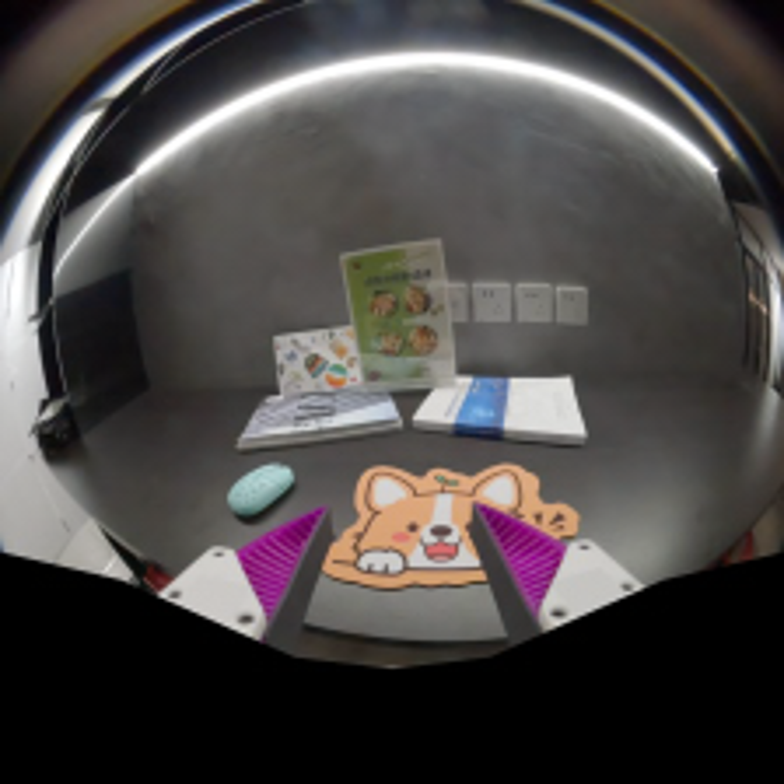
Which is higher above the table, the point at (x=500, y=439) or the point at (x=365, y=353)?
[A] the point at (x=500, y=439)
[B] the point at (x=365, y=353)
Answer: B
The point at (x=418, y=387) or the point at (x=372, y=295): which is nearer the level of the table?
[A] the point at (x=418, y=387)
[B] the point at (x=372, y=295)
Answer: A
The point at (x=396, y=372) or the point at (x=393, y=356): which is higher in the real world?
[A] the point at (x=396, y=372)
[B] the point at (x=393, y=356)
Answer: B
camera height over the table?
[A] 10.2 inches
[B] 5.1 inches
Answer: A
